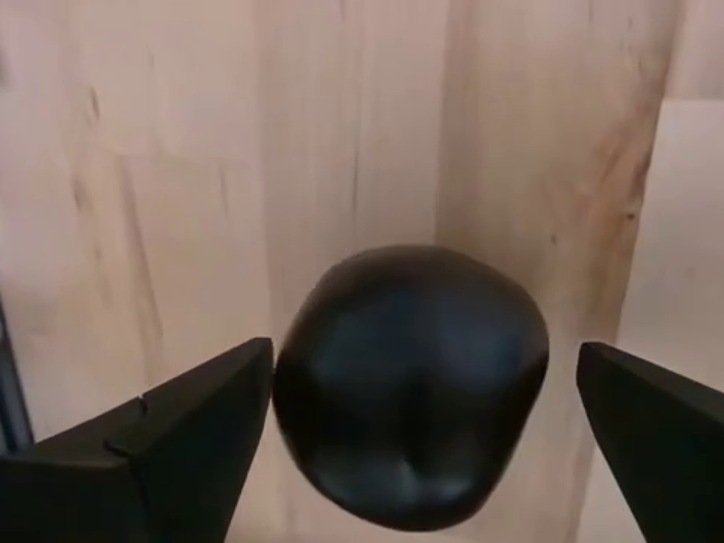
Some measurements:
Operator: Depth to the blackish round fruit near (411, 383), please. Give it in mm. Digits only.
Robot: 87
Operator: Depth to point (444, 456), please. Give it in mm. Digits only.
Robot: 86
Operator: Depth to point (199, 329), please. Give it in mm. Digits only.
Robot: 151
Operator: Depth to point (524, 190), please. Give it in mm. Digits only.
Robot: 110
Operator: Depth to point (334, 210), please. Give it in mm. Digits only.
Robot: 126
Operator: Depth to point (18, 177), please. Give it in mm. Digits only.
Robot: 154
